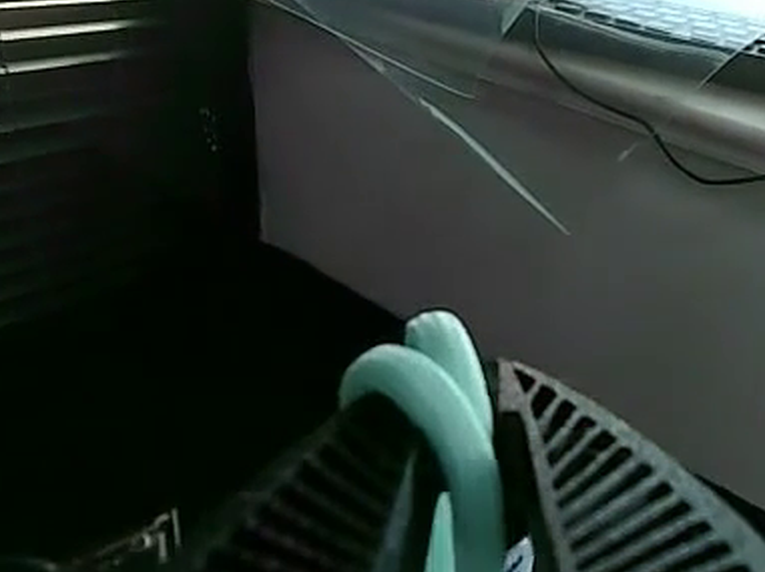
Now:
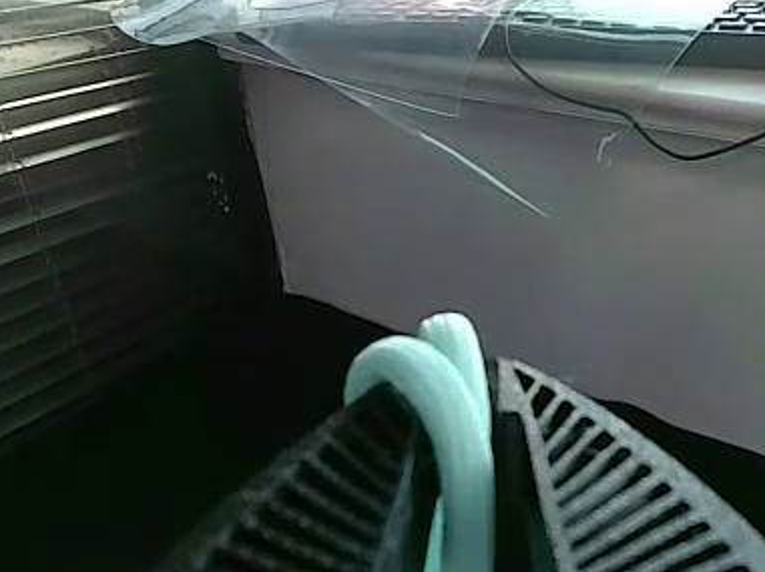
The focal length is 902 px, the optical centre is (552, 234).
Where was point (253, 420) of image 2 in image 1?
[209, 371]
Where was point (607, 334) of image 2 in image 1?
[588, 343]
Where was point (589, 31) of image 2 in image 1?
[622, 30]
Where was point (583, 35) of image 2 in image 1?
[615, 33]
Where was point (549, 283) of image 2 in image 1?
[536, 282]
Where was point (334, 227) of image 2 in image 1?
[322, 185]
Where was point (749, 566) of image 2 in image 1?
on the gripper
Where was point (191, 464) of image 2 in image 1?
[138, 408]
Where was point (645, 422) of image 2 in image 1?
hidden
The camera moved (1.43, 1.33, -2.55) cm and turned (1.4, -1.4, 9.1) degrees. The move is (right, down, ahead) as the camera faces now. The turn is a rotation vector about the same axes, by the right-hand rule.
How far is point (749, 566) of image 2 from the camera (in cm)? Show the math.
In image 1: it moves with the camera, so can't triangulate
Depth by eye ≈ 8.9 cm
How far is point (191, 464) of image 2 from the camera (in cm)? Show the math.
In image 1: (138, 408)
Lens distortion: small
With the camera's turn undone = (138, 408) rotated by (-1.4, 1.4, -9.1) degrees = (196, 490)
Disparity in y = 490 - 464 = 26 px
Pixels from centre = 490 - 234 = 256 px
Depth = (focal length · move down - pixels from centre · move ahead) / disparity = (902 · 1.33 - 256 · (-2.55)) / 26 = (1199.66 - (-652.8)) / 26 = 1852.46 / 26 = 71.2 cm
